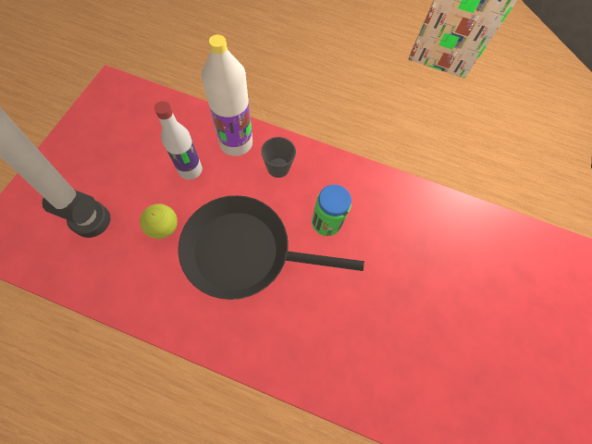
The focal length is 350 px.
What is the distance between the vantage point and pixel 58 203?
669 millimetres

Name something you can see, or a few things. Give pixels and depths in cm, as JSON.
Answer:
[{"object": "pan", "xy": [240, 248], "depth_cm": 79.9}, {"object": "jar", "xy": [331, 210], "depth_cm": 70.4}, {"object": "bottle", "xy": [228, 98], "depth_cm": 69.8}, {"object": "cup", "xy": [278, 155], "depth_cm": 88.5}]

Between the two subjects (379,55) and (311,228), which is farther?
(379,55)

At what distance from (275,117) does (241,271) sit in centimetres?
148.7

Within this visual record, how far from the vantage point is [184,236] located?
768mm

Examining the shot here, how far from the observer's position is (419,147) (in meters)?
2.05

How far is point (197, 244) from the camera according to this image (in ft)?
2.61

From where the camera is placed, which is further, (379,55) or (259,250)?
(379,55)

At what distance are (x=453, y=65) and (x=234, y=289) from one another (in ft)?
7.15

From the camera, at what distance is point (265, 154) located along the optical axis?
84.2 cm

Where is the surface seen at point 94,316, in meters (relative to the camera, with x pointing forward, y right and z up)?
(0.731, -0.426, -0.201)

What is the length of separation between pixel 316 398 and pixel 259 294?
0.24 m

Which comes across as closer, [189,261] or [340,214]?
[340,214]

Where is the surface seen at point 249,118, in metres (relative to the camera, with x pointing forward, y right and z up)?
(0.809, -0.110, 0.242)

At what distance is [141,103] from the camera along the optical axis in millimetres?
939

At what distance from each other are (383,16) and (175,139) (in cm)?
232.2

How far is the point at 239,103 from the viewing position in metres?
0.72

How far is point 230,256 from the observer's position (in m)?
0.79
